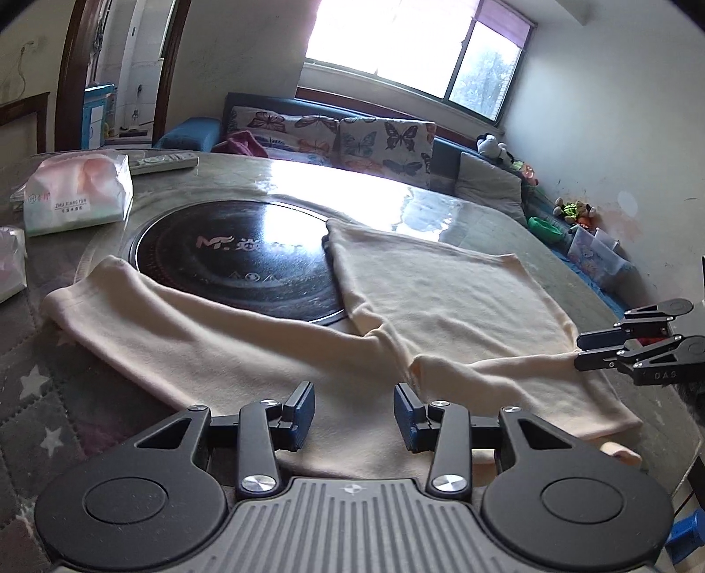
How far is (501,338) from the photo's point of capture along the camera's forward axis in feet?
0.914

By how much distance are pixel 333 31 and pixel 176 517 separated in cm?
294.5

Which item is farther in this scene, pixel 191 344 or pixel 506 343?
pixel 506 343

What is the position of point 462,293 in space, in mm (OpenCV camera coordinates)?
(111, -17, 322)

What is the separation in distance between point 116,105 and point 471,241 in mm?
4205

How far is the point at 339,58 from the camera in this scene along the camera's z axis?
82.08 inches

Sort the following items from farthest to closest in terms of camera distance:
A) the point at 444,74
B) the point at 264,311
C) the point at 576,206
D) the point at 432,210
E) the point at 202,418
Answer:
the point at 444,74
the point at 576,206
the point at 432,210
the point at 264,311
the point at 202,418

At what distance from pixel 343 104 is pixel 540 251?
2011mm

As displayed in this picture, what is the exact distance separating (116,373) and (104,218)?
189 millimetres

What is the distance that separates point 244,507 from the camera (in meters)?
0.049

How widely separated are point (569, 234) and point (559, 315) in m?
2.041

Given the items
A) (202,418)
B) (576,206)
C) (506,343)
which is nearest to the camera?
(202,418)

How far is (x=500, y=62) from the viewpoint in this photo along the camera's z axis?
7.438 ft

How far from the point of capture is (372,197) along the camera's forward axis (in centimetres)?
50.5

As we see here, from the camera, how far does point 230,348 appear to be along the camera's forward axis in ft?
0.620

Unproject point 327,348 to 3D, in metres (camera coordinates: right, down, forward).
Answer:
(-0.016, 0.024, 0.202)

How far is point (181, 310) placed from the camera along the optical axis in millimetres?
201

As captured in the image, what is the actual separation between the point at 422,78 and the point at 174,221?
115.70 inches

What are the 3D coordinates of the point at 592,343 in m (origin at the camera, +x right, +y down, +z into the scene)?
(0.253, 0.035, 0.277)

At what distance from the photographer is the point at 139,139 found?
8.706ft

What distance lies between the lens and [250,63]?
1.426 m

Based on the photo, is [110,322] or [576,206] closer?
[110,322]

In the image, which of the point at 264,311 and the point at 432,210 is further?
the point at 432,210
